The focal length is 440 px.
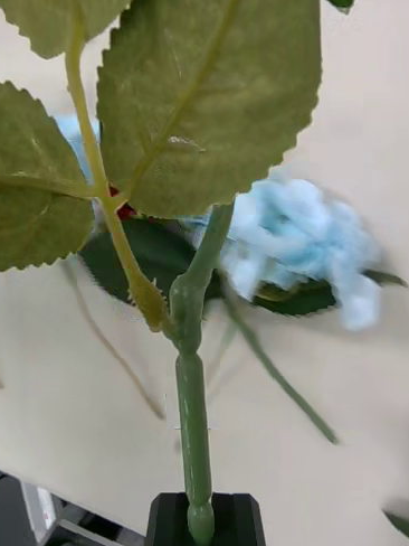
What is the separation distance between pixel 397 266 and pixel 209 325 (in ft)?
0.540

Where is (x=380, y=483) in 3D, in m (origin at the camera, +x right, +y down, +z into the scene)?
(0.144, 0.172, 0.353)

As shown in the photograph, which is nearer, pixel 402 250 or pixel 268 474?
pixel 402 250

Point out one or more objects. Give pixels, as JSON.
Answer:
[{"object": "red flower", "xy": [195, 376]}]

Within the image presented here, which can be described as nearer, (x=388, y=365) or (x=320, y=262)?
(x=320, y=262)

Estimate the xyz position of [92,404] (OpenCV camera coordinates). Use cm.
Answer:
(-12.4, 14.5, 47.6)

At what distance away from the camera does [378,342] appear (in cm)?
33.9

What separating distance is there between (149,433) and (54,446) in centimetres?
14.5

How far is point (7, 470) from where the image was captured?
55.9 centimetres

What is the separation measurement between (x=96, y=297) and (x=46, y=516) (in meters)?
1.511

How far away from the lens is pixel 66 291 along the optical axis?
0.468 m

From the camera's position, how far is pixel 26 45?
0.443 m

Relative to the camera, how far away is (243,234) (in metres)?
0.284

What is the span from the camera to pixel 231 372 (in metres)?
0.396

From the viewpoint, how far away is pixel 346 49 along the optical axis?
12.61 inches

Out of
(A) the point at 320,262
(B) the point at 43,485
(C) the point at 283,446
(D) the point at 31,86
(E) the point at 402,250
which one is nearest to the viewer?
(A) the point at 320,262

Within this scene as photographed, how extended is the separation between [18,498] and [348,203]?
1.890 meters

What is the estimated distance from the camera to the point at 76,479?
50.5 cm
